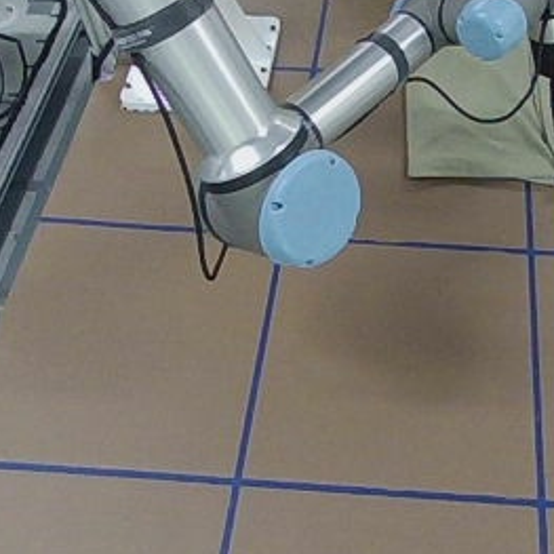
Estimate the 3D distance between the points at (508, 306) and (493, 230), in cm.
14.6
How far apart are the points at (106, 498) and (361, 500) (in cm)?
33.0
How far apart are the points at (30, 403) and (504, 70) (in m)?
0.978
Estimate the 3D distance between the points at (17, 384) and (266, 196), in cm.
60.4
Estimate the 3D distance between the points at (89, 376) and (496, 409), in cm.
58.0
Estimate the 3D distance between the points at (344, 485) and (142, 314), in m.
0.407
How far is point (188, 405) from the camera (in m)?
1.085
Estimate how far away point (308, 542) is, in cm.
97.9
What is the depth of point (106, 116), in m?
1.406
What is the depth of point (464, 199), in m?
1.303
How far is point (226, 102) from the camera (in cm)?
70.0
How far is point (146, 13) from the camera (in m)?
0.646
